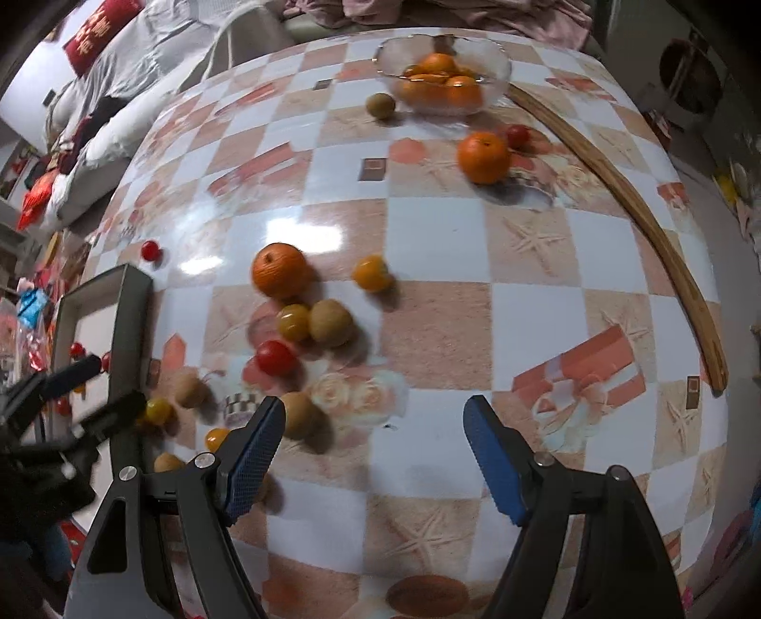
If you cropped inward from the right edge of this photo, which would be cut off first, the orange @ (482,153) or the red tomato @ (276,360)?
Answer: the orange
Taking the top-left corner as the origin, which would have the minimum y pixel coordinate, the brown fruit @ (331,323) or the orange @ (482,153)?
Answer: the orange
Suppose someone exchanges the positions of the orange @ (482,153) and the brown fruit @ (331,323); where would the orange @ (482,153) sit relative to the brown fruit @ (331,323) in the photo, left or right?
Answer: left
